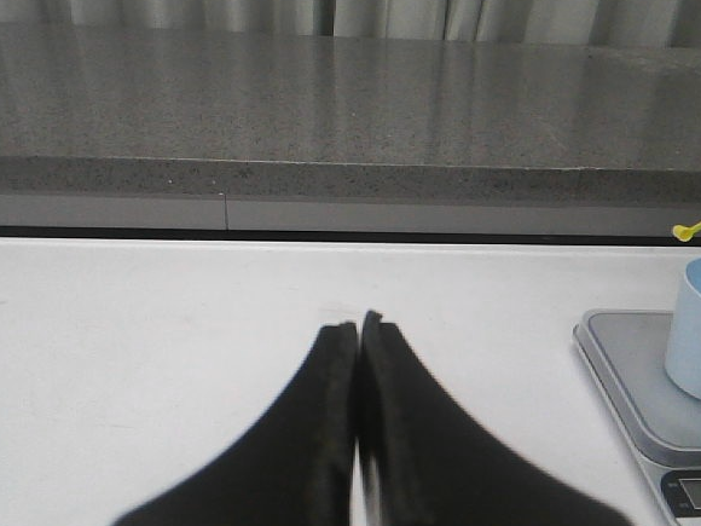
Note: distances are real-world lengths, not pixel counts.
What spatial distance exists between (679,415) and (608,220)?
29.0cm

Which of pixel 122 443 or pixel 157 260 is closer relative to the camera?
pixel 122 443

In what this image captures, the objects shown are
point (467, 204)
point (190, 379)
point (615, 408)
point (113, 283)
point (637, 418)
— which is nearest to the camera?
point (637, 418)

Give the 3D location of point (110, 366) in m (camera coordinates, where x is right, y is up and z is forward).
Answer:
(-0.192, -0.082, 0.485)

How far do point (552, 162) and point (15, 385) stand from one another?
0.536 meters

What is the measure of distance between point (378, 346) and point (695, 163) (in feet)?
2.117

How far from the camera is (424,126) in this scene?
709 mm

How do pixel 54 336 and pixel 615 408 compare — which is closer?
pixel 615 408

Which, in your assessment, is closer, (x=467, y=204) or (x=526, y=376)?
(x=526, y=376)

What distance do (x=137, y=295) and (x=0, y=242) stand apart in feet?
0.621

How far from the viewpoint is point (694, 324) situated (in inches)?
15.78

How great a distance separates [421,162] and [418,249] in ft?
0.316

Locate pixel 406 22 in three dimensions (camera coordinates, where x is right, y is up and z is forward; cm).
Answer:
(10.5, 45.1, 108.8)

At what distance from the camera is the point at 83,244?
0.636 meters

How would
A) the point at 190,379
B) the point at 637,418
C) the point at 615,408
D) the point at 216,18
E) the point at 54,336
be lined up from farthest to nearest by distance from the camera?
the point at 216,18 → the point at 54,336 → the point at 190,379 → the point at 615,408 → the point at 637,418

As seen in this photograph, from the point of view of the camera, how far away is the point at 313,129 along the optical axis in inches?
26.97

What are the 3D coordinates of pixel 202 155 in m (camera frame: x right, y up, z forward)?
(-0.154, 0.112, 0.613)

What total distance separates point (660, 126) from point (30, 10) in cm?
108.3

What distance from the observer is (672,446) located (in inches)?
15.48

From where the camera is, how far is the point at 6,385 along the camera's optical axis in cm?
46.6

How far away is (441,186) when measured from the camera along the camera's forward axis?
0.628 m

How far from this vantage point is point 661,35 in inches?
44.19

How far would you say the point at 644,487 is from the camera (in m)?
0.405
